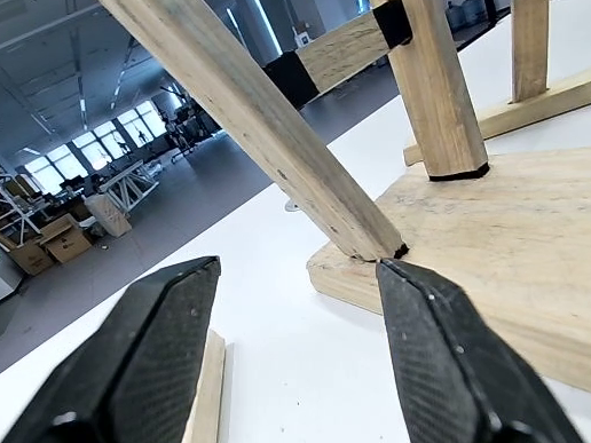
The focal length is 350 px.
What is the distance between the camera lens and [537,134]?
11.30 inches

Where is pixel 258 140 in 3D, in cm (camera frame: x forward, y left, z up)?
(16.7, 1.7, 3.8)

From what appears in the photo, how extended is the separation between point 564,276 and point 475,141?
120 mm

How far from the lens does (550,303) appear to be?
0.123 m

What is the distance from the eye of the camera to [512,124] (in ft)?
1.023

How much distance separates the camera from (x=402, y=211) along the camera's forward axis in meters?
0.235

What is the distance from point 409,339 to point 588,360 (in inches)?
3.24

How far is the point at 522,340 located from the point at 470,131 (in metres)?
0.144

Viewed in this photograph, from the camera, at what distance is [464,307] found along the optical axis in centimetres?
6.5

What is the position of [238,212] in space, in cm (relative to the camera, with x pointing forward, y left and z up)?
(48.7, 7.9, 1.2)

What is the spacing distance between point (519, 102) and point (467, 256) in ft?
0.725

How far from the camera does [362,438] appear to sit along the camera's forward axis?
137mm

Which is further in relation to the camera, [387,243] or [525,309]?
[387,243]

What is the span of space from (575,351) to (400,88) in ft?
0.622

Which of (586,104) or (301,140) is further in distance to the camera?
(586,104)

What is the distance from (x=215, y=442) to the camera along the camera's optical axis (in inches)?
6.55

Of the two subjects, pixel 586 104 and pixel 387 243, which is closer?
pixel 387 243

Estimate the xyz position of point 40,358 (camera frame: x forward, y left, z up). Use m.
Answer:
(0.365, 0.270, -0.146)

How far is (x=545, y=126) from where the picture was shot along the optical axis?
29.2 cm

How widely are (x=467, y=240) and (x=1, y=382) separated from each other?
470 mm

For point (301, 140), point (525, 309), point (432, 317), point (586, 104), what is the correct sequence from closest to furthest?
point (432, 317), point (525, 309), point (301, 140), point (586, 104)

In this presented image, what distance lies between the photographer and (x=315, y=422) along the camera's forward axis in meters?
0.153

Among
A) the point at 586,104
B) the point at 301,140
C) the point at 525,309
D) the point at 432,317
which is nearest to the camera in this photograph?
the point at 432,317
